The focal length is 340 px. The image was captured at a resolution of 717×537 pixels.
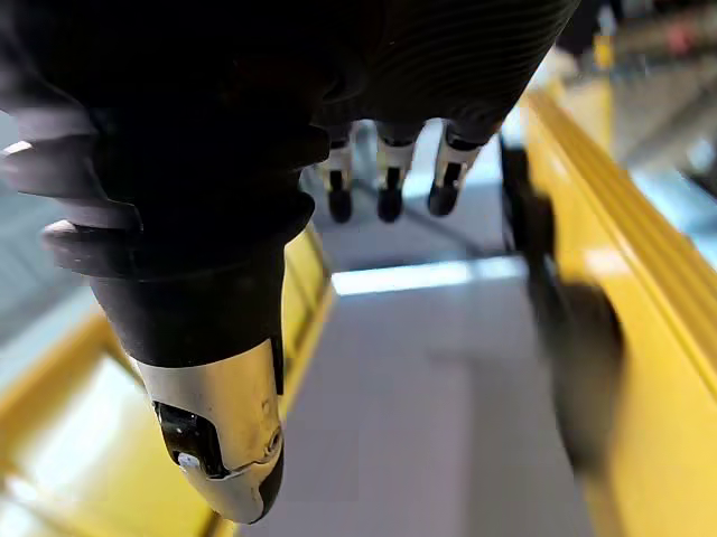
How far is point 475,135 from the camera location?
0.10m

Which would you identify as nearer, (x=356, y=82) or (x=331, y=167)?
(x=356, y=82)

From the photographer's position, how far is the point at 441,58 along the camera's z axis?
8.2 cm

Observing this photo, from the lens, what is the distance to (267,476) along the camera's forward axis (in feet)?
0.33

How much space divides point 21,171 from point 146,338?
0.116 ft

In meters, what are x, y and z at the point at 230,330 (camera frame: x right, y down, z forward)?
(-0.025, 0.010, 0.072)

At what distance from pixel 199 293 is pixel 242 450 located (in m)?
0.05

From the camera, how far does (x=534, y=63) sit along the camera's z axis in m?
0.08

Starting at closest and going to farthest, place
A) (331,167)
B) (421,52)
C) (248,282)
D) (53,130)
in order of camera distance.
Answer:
1. (53,130)
2. (248,282)
3. (421,52)
4. (331,167)

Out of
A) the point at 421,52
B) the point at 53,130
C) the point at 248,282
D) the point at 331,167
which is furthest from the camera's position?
the point at 331,167

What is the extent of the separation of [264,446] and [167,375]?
0.117ft

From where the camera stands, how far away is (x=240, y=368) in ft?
0.26

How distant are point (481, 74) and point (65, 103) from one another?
0.08m

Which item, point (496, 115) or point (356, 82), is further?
point (496, 115)

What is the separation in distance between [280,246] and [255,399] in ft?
0.13

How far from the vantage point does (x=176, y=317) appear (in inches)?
2.68

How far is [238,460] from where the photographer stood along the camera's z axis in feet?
0.30

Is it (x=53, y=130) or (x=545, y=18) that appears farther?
(x=545, y=18)

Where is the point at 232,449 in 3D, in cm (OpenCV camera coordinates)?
(-3.0, 4.3, 8.8)

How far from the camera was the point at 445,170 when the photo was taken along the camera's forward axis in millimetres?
146

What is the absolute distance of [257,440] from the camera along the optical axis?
9.2 cm

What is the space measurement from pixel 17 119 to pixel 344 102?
0.06 m

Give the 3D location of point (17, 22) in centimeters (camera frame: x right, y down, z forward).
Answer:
(-4.8, -3.7, 4.7)
